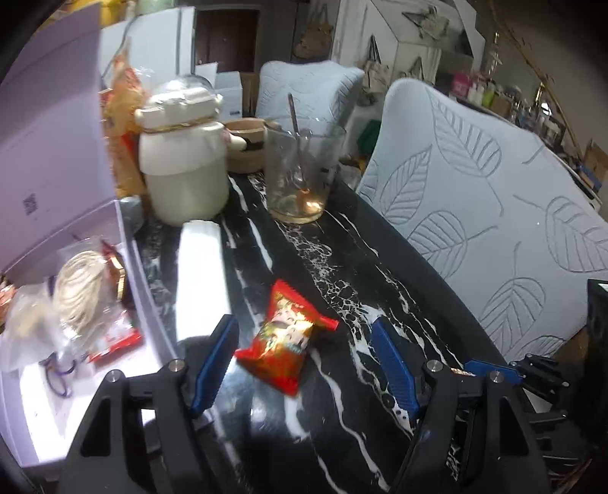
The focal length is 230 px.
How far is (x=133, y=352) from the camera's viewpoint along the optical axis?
0.451 ft

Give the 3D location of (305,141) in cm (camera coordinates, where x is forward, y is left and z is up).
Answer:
(19.4, -0.3, 10.5)

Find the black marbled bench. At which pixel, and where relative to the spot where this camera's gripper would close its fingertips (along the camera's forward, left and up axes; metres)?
[342, 266], offset (0.103, -0.040, 0.025)

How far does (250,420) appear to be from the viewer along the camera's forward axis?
12.6cm

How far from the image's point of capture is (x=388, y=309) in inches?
7.97

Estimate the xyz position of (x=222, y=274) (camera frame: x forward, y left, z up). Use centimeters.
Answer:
(19.3, 6.9, -1.5)

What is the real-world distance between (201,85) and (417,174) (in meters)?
0.298

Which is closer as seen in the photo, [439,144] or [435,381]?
[435,381]

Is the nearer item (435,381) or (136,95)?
(435,381)

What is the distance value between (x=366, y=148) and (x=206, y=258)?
191.1 cm

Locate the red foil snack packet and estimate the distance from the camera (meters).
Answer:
[287,344], 0.139 meters

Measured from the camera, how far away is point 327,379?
15.4 cm

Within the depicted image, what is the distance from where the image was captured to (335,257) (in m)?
0.241

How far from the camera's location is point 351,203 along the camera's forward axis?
0.319 metres

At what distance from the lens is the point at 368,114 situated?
1687mm

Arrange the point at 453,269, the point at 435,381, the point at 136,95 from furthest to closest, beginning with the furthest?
the point at 453,269
the point at 136,95
the point at 435,381

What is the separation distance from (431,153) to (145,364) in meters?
0.401

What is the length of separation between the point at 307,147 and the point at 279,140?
0.028m

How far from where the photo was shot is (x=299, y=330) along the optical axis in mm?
143
